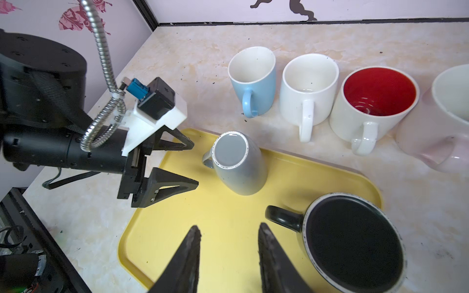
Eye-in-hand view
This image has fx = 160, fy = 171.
<question>Which side of the white mug @ <310, 76> needs a block so the grey mug @ <235, 158> can't slide sideways into it, left or right, from the camera's view?</question>
<answer>Left.</answer>
<question>Does a band rising from the image's bottom edge touch the blue mug @ <251, 66> before it touches the matte black end mug @ <352, 240>?</question>
<answer>No.</answer>
<question>If the camera moved only as far as the grey mug @ <235, 158> is away, would it still fall short of the blue mug @ <251, 66>?</question>
<answer>Yes.</answer>
